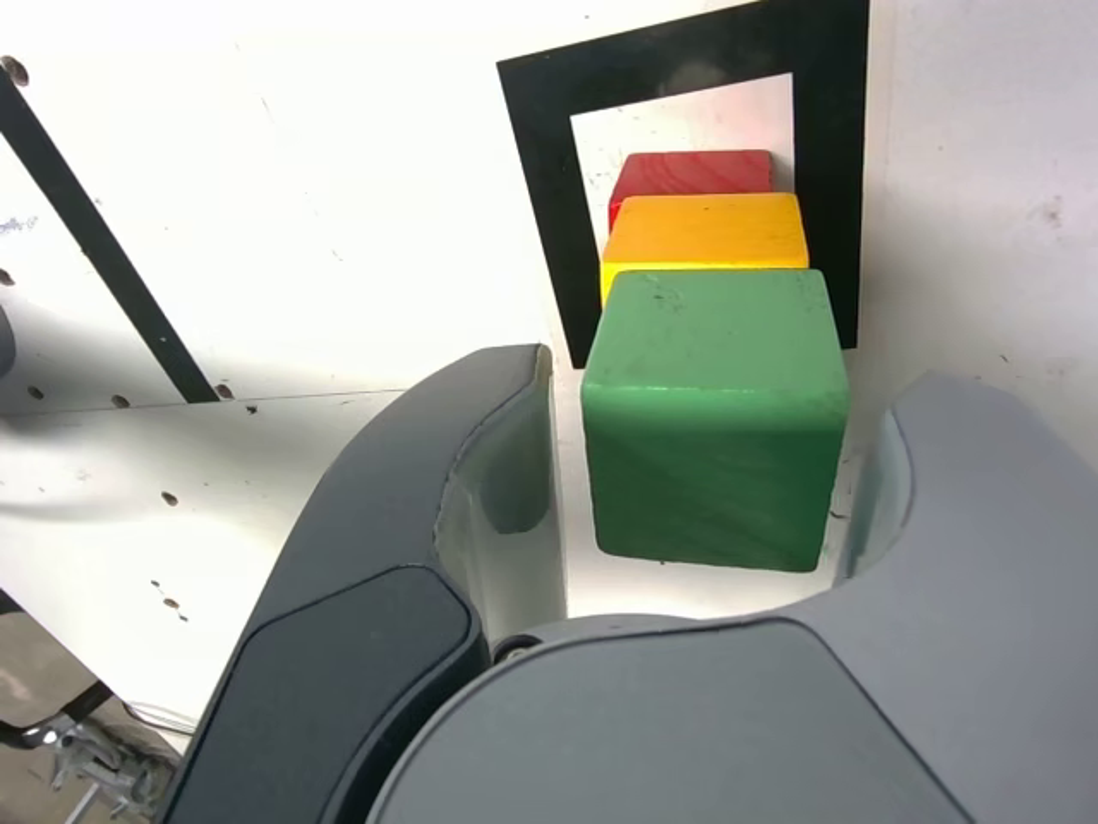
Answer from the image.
In a y-up frame laid over the photo, is the y component of the offset vector from the yellow cube @ x=661, y=232 toward the green cube @ x=714, y=381 positive or negative? Return JSON.
Answer: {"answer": "negative"}
A robot must accept the correct claim about distance to the camera. Which does it accept: the green cube @ x=714, y=381 is nearer or the yellow cube @ x=661, y=232 is nearer? Return JSON.
Answer: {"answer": "the green cube is nearer"}
